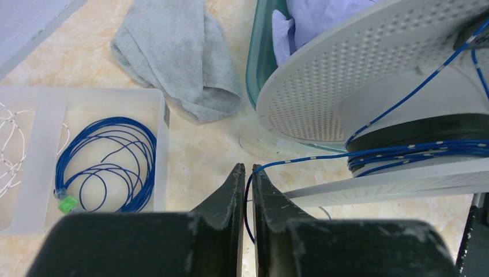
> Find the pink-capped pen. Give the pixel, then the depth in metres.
I'd need a view that shows the pink-capped pen, and this one doesn't.
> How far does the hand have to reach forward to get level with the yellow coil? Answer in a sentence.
I can't spot any yellow coil.
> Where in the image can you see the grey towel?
(x=173, y=57)
